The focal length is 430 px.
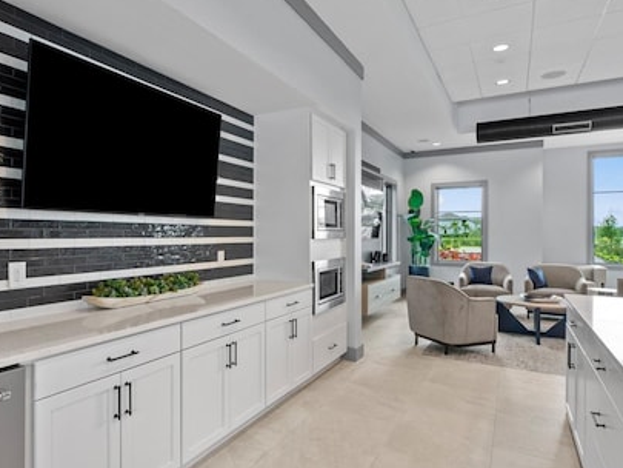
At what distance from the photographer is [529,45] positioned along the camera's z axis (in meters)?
4.45

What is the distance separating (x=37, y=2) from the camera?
6.35 feet

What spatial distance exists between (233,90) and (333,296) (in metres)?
2.08

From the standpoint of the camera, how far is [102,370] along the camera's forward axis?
176 cm

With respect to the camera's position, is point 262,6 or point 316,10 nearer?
point 262,6

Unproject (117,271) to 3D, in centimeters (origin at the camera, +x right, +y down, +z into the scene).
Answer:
(-119, 23, 253)

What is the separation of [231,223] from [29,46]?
197cm

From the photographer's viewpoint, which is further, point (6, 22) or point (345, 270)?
point (345, 270)

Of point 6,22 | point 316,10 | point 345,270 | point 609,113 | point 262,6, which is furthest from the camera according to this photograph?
point 609,113

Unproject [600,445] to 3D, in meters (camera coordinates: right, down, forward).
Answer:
(1.21, 0.89, 1.87)

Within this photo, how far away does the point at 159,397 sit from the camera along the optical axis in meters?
2.07

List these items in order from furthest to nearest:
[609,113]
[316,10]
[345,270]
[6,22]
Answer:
[609,113] > [345,270] > [316,10] > [6,22]

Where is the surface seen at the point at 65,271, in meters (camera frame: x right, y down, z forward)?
(-1.33, 0.20, 2.21)

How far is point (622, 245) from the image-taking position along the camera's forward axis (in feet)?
25.4

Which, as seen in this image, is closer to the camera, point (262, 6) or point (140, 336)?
point (140, 336)

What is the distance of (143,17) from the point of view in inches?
82.4

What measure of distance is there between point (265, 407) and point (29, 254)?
5.95ft

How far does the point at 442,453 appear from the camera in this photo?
8.70 ft

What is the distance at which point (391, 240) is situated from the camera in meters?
8.38

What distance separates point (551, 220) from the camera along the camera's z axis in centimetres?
808

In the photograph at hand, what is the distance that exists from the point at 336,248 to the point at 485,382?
177 centimetres

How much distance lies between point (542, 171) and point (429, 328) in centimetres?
488

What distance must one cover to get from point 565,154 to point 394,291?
4023 millimetres
